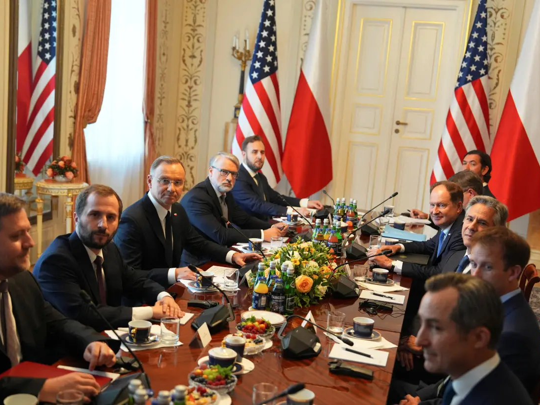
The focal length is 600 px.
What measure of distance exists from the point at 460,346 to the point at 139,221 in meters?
2.30

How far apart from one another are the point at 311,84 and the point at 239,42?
1.19 meters

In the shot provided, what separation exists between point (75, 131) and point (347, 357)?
446cm

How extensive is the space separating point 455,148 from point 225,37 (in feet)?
10.7

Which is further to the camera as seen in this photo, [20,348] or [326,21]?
[326,21]

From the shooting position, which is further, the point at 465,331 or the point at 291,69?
the point at 291,69

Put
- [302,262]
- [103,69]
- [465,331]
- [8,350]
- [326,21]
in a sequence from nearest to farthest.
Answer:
[465,331]
[8,350]
[302,262]
[103,69]
[326,21]

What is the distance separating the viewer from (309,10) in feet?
25.0

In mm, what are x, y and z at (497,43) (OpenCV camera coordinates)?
(2734, -1913, 7262)

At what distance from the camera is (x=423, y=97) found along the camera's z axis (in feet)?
25.0

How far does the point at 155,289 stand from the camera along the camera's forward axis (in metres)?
2.86

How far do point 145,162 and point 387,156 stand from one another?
3.08m

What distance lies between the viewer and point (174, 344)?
217 centimetres

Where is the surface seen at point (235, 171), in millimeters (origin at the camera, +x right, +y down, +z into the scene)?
(-266, -241, 4630)

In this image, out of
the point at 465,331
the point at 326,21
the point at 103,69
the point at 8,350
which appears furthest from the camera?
the point at 326,21

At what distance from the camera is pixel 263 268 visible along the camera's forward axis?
8.69ft

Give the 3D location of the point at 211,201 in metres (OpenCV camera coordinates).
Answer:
(-0.44, -0.01, 4.53)

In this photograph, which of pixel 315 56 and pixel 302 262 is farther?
pixel 315 56

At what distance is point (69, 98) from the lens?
18.9ft

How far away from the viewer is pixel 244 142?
5872mm

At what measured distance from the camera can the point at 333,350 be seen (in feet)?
7.33

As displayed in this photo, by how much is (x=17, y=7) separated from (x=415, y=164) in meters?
5.02

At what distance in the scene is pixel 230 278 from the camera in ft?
10.0
